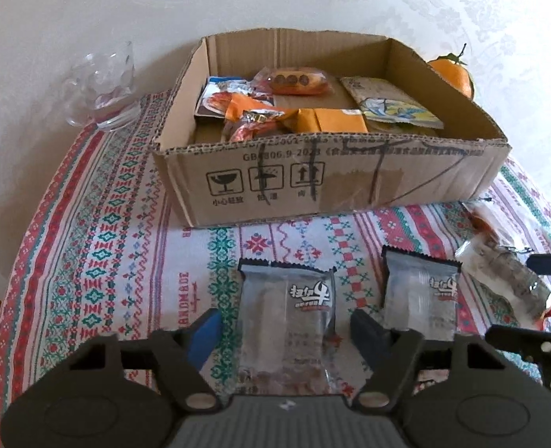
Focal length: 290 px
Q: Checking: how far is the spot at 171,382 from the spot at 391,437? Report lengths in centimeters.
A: 5 cm
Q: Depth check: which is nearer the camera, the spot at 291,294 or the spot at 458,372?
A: the spot at 458,372
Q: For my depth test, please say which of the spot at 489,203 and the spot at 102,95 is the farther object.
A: the spot at 102,95
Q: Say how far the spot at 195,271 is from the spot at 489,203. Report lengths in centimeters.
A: 26 cm
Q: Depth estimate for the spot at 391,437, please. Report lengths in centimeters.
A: 4 cm
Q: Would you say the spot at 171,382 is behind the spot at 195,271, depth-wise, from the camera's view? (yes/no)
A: no
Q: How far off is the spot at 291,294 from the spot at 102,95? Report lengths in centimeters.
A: 32 cm
